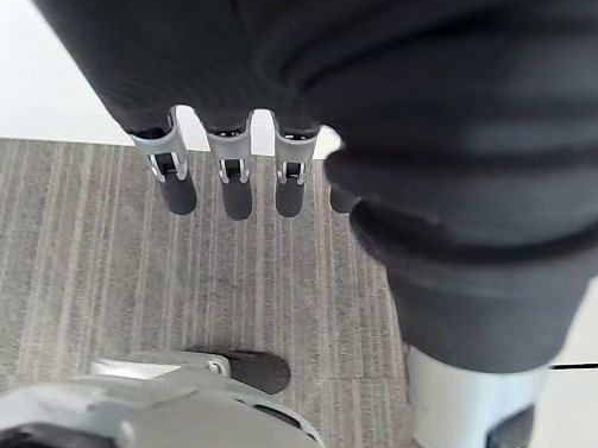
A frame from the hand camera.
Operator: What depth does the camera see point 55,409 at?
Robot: 101 mm
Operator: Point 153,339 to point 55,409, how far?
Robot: 489 mm
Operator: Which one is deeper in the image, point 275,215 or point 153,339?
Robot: point 275,215
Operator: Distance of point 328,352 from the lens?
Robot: 572 mm
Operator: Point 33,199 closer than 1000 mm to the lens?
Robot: yes
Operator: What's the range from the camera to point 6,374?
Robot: 514 mm
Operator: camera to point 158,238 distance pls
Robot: 595 mm
